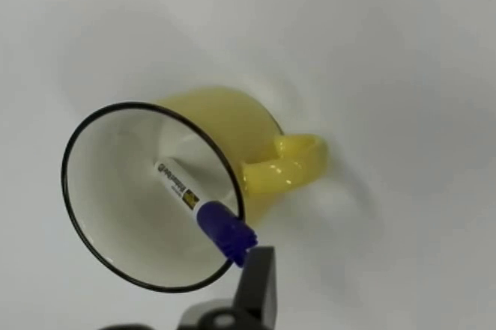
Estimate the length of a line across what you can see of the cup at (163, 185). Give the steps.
Real span ≈ 12.0 cm
Opposite edges: (94, 255), (252, 97)
Apparent span = sqrt((252 - 94)^2 + (255 - 97)^2) = 223 px
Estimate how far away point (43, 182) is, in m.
0.384
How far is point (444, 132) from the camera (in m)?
0.302
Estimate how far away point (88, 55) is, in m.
0.340
